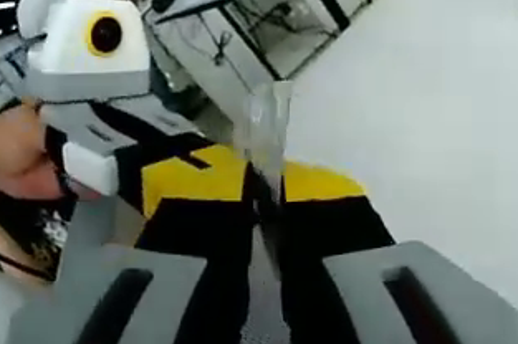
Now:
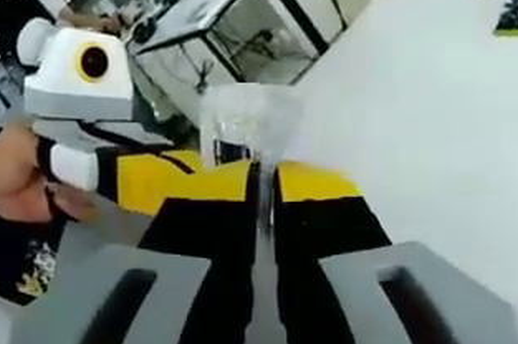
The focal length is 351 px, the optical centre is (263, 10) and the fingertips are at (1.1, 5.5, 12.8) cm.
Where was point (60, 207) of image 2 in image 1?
[71, 189]
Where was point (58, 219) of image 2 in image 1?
[69, 197]
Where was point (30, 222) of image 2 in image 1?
[40, 199]
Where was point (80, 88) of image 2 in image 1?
[89, 65]
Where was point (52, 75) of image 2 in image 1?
[58, 53]
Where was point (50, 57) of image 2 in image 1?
[56, 32]
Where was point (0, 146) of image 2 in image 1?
[6, 127]
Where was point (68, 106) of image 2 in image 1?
[77, 86]
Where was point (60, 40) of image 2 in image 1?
[67, 12]
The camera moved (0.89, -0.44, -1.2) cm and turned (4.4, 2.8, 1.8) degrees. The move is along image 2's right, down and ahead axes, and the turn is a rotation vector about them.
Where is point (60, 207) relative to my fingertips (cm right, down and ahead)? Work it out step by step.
In image 1: (71, 189)
Lens distortion: too large to triangulate
Depth by eye: about 20.0 cm
Right of the camera: about -15.2 cm
Down from the camera: about 14.8 cm
Offset = (right, down, depth) - fingertips = (-15.2, 14.8, 20.0) - (1.1, 5.5, 12.8) = (-16.3, 9.3, 7.2) cm
Between the fingers? no
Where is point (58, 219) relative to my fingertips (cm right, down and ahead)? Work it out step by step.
In image 1: (69, 197)
Lens distortion: too large to triangulate
Depth by eye: about 20.5 cm
Right of the camera: about -16.1 cm
Down from the camera: about 16.4 cm
Offset = (right, down, depth) - fingertips = (-16.1, 16.4, 20.5) - (1.1, 5.5, 12.8) = (-17.2, 10.9, 7.7) cm
Between the fingers? no
